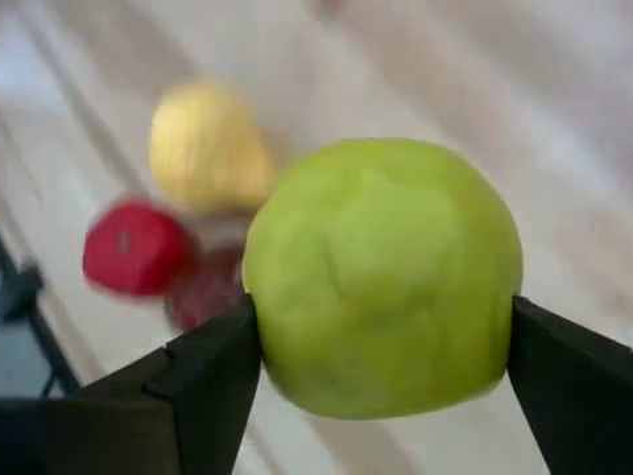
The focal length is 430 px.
I'd like to know the distance between the surface at <413, 437> and the surface at <65, 139>. (Unit: centimetres) Number only.
35.4
Which of the surface at <569, 425> and the surface at <343, 98> is the camera farther from?
surface at <343, 98>
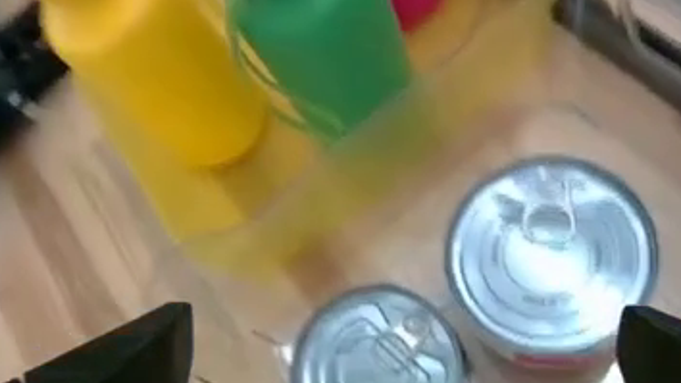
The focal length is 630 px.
I'd like to know the distance between the surface at <516, 191> and the surface at <231, 102>. (Unit: centimetres) Number only.
18.2
Which of the surface at <299, 349> and the surface at <516, 191> is the camera farther from?
surface at <299, 349>
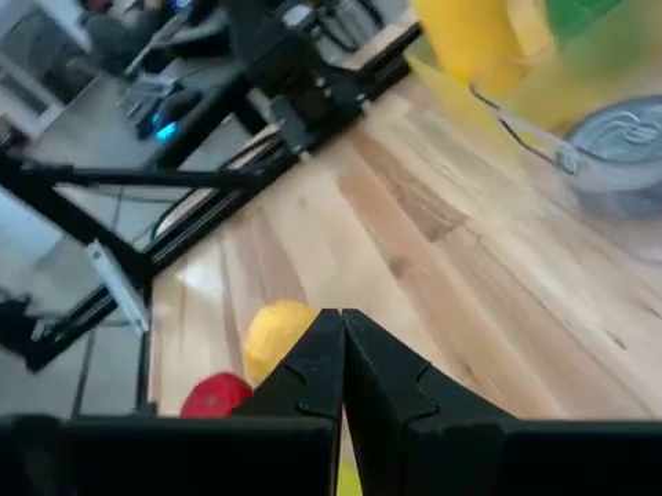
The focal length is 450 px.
I'd like to know the distance between the surface at <215, 241> and the surface at <624, 210>. (Unit: centimetres) Number only.
48.8
Which of the surface at <624, 210> and the surface at <484, 267> is the camera farther from?
surface at <484, 267>
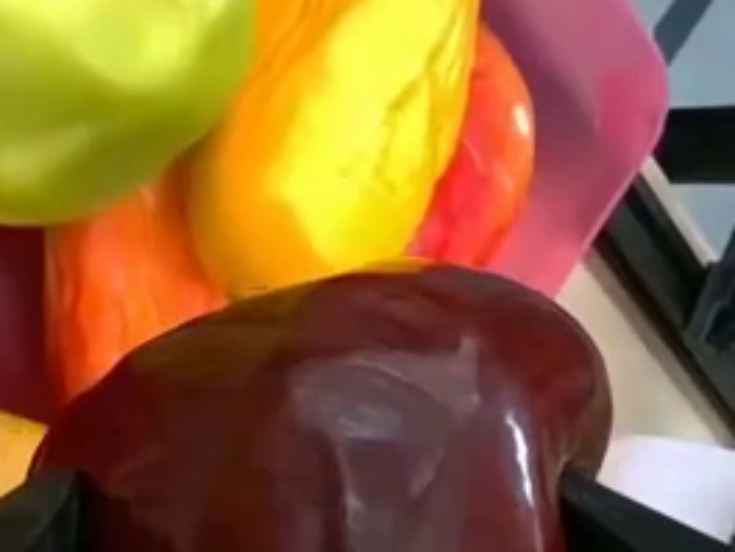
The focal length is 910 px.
I'd like to know the distance between the surface at <57, 202> and the surface at <549, 514>. (Unit: centimetres) Number only.
9.0
Which of the surface at <302, 182> and the surface at <549, 514> is the camera farther from?
surface at <302, 182>
